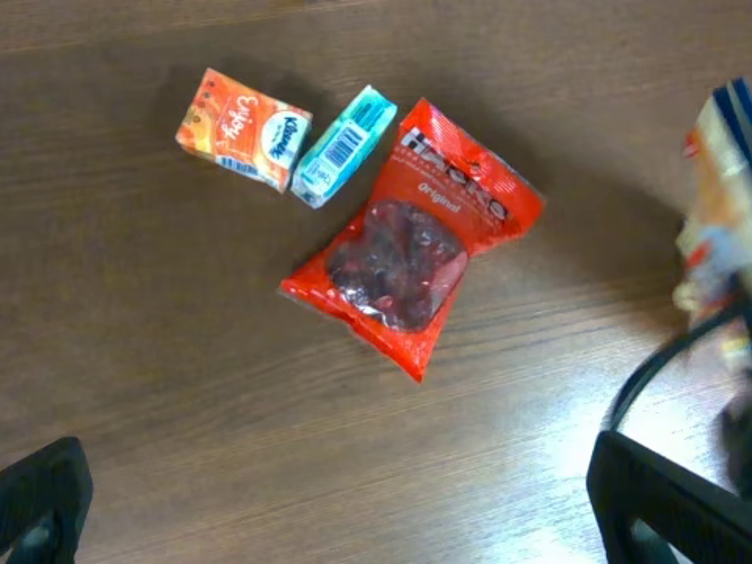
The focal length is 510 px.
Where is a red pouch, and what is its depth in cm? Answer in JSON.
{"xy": [451, 204], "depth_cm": 33.9}
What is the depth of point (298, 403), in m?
0.354
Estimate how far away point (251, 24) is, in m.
0.360
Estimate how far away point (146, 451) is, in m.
0.335
